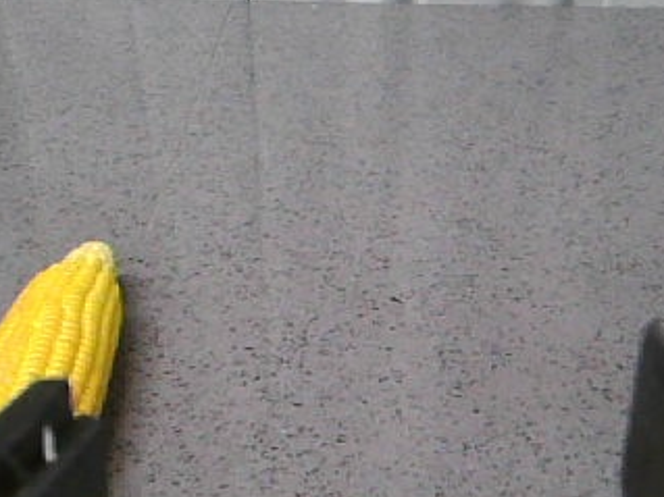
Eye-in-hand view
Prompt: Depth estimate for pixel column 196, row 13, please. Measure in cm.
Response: 74

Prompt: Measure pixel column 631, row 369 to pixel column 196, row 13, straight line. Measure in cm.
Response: 44

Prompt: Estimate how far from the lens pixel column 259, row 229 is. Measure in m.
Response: 0.51

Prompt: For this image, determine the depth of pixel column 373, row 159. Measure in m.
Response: 0.57

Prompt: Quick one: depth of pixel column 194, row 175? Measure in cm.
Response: 55

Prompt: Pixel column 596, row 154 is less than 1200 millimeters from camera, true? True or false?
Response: True

